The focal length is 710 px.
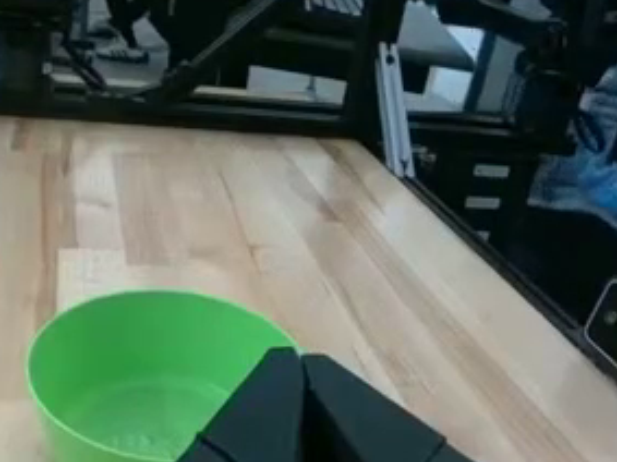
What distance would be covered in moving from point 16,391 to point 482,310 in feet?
1.022

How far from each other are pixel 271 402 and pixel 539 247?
928 mm

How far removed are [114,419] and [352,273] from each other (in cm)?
24.6

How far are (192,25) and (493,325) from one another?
0.764m

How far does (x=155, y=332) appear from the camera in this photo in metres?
0.324

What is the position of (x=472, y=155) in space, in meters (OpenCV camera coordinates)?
(0.194, -0.090, 0.881)

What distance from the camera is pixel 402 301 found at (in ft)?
1.606

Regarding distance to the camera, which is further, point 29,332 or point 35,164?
point 35,164

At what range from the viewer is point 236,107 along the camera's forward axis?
790 millimetres

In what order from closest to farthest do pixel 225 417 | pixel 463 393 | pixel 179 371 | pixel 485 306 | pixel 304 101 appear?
pixel 225 417, pixel 179 371, pixel 463 393, pixel 485 306, pixel 304 101

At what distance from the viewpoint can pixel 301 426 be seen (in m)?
0.082

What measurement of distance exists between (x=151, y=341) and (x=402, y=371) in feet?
0.516

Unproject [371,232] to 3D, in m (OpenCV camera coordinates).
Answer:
(0.050, 0.001, 0.592)

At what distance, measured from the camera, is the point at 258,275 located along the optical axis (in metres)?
0.491

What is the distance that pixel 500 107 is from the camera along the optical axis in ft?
3.221

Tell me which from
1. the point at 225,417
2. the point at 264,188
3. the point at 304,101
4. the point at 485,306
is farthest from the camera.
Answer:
the point at 304,101

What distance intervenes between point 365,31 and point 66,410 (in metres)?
0.587

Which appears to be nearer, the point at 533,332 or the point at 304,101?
the point at 533,332

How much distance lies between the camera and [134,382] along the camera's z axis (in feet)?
1.064

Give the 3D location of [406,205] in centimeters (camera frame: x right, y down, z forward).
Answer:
(8.7, -2.2, 65.7)

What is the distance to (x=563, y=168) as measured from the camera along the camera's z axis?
0.924 metres

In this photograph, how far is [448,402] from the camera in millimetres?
395
